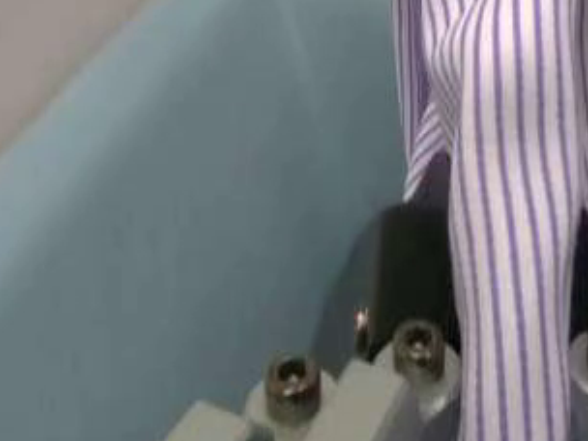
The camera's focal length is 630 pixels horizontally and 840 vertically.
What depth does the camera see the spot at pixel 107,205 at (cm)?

63.3 centimeters

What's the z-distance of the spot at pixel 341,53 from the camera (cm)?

86.5 centimeters

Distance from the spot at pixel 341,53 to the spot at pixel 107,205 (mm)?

371 millimeters

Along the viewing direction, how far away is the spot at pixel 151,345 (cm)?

66.8 centimeters

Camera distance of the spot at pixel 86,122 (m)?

0.647 meters

